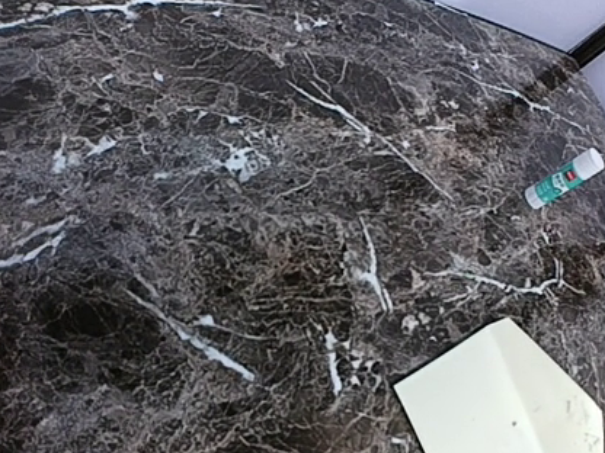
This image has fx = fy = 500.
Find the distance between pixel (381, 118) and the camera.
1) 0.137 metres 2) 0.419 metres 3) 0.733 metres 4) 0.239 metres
2
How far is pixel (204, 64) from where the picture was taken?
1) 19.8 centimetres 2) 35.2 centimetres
2
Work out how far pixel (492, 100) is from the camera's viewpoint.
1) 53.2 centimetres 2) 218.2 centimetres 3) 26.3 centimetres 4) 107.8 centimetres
1
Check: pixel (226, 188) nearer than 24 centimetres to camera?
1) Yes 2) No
2
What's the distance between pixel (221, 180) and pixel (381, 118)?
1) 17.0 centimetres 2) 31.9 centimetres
1
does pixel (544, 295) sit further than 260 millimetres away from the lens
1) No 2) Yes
2
